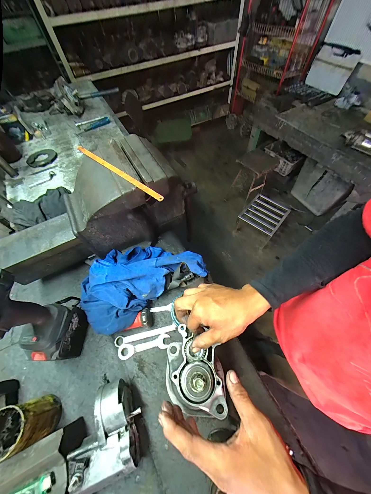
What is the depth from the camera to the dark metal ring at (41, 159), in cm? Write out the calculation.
Edge pixels: (28, 165), (56, 152)
Real span across the line of sight ≈ 14.2 cm
Span in pixels = √((56 - 28)² + (165 - 152)²) = 31 px
Focal length ≈ 180 px
Distance = focal length × real span / span in pixels = 180 × 14.2 / 31 = 82.5 cm
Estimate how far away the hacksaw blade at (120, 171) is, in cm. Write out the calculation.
Edge pixels: (77, 147), (163, 200)
Real span across the line of sight ≈ 22.7 cm
Span in pixels = √((163 - 77)² + (200 - 147)²) = 101 px
Distance = focal length × real span / span in pixels = 180 × 22.7 / 101 = 40.5 cm
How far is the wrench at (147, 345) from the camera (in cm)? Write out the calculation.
Edge pixels: (117, 351), (170, 336)
Real span across the line of sight ≈ 14.0 cm
Span in pixels = √((170 - 117)² + (351 - 336)²) = 55 px
Distance = focal length × real span / span in pixels = 180 × 14.0 / 55 = 45.8 cm
